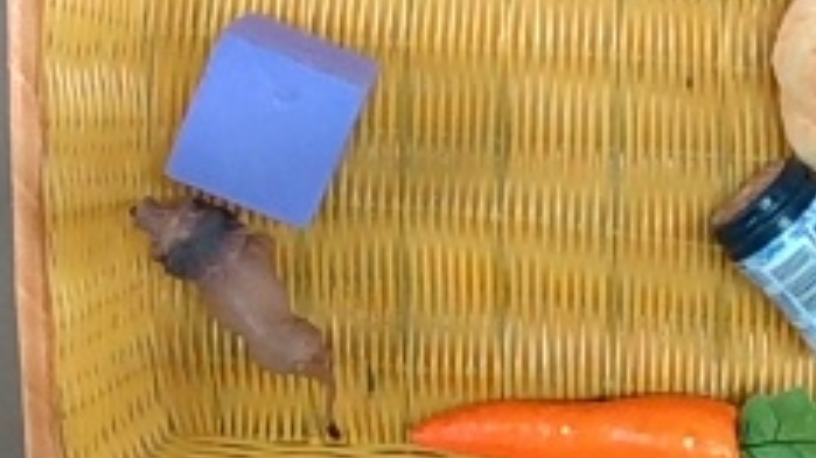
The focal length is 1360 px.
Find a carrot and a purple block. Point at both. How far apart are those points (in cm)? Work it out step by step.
Carrot: pixel (649, 438), depth: about 57.0 cm
Purple block: pixel (274, 106), depth: about 51.9 cm
Gap across the image: about 20.0 cm
Depth gap = 57.0 - 51.9 = 5.1 cm
Distance = sqrt(gap across the image^2 + depth gap^2) = sqrt(20.0^2 + 5.1^2) = 20.6 cm
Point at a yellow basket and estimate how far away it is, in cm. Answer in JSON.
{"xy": [572, 33], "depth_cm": 57.8}
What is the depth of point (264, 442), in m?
0.592
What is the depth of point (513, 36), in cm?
57.8
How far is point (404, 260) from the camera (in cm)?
58.9
